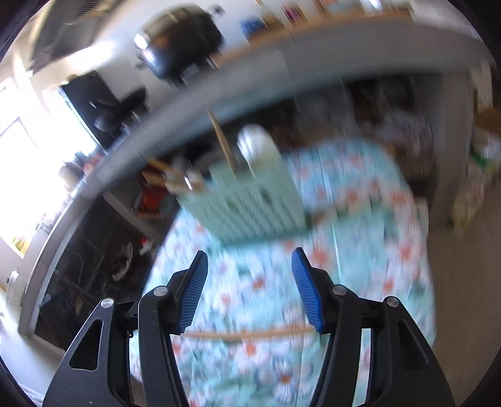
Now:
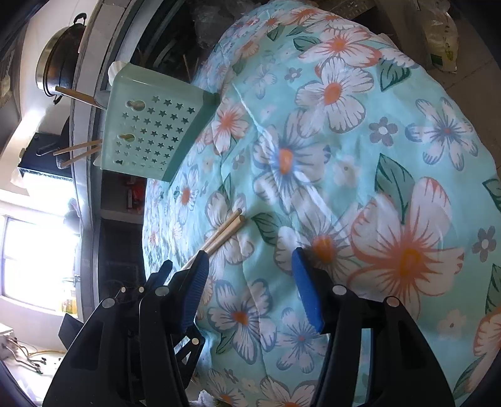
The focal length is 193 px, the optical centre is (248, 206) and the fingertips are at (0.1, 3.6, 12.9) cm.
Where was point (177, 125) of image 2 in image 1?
[275, 225]
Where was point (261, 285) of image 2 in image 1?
[308, 365]
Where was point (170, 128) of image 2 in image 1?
[269, 224]
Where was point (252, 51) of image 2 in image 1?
[356, 208]
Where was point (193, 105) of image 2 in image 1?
[296, 218]
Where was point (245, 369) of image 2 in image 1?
out of view
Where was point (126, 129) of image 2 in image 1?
[236, 198]
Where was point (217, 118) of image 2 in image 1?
[311, 246]
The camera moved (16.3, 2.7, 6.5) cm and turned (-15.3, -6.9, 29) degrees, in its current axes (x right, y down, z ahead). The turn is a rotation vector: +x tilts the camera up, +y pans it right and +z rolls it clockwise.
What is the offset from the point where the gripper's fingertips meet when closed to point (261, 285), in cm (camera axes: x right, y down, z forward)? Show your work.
In image 1: (308, 365)
Lens distortion: too large to triangulate
Estimated depth: about 12.5 cm
Right of the camera: about 0.9 cm
Down from the camera: about 5.5 cm
Offset = (right, down, depth) - fingertips = (0.9, 5.5, 12.5) - (0.1, 3.6, 12.9) = (0.8, 1.9, -0.4) cm
Between the fingers? maybe
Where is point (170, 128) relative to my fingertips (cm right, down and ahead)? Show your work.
In image 1: (269, 224)
Lens distortion: too large to triangulate
Estimated depth: about 23.3 cm
Right of the camera: about -10.6 cm
Down from the camera: about -10.8 cm
Offset = (right, down, depth) - fingertips = (-10.6, -10.8, 23.3) - (0.1, 3.6, 12.9) = (-10.7, -14.4, 10.4) cm
Between the fingers? no
